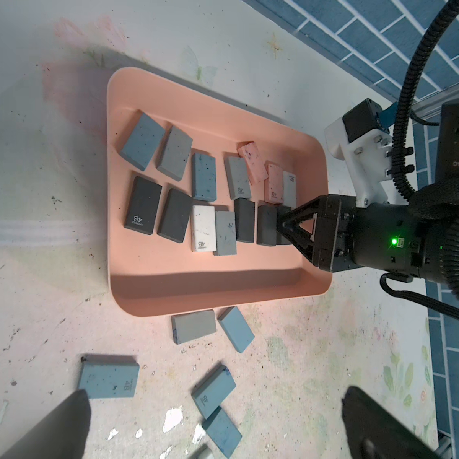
Give the two-axis move, ignoring depth, that centers the gripper on the charcoal rectangular rubber eraser @ (146, 190). Round it.
left 0.06 m / up 0.02 m
From the tips of the fingers, how far is it to the large blue eraser @ (236, 327)? Round it.
0.19 m
Would moving the gripper 0.08 m in its pointing direction leave it still before the charcoal rectangular rubber eraser @ (146, 190)? Write 1 for yes and 0 for no.
1
